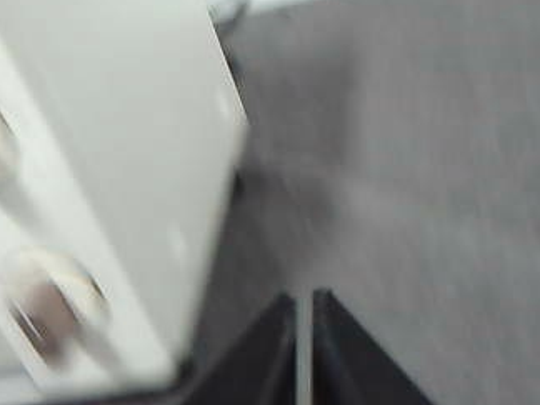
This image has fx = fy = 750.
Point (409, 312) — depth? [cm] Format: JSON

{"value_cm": 34.5}

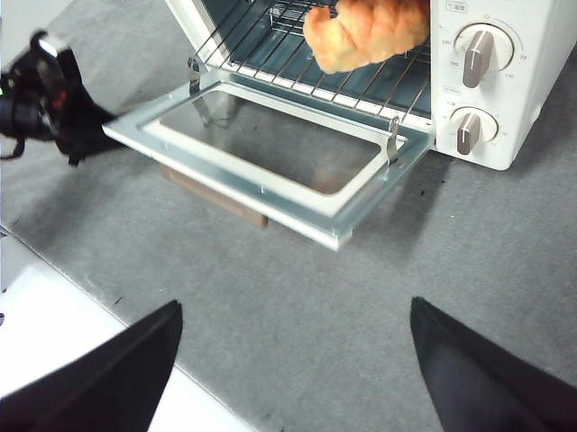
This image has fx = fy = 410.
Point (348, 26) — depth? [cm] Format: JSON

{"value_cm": 31.4}

